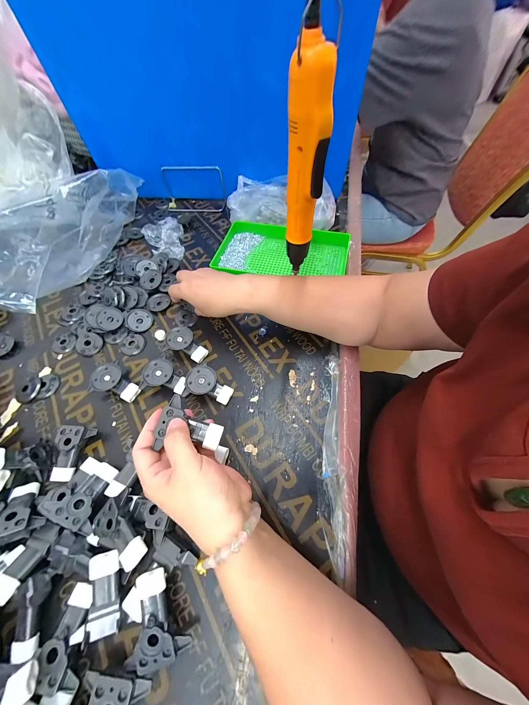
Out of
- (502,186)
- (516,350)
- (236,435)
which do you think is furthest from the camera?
(502,186)

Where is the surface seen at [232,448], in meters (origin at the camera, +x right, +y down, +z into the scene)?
(-0.042, 0.128, 0.316)

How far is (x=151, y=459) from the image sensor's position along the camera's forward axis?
0.230 m

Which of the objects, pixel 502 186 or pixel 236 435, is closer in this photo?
pixel 236 435

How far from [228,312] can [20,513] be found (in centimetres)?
32.9

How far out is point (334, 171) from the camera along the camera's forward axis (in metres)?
0.982

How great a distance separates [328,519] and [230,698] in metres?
0.167

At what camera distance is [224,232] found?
1.831 ft

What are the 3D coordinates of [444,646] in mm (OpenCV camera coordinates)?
(239, 390, 316)

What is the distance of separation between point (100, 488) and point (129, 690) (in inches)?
6.64

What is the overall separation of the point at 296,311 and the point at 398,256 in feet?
2.889

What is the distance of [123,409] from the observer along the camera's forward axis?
35.1 centimetres

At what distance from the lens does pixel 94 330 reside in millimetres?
412

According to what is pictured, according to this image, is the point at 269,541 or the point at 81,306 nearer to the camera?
the point at 269,541

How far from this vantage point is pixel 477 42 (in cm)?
66.6

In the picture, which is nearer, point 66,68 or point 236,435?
point 236,435

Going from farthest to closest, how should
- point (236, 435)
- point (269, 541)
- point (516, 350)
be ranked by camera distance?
point (236, 435)
point (269, 541)
point (516, 350)

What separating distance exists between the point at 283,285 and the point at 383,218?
799 millimetres

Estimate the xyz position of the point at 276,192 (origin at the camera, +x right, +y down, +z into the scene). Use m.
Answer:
(0.028, -0.380, 0.564)

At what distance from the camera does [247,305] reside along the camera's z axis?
0.332 m

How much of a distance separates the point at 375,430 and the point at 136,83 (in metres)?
0.726

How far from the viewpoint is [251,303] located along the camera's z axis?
1.085 feet

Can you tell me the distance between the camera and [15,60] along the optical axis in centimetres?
50.2
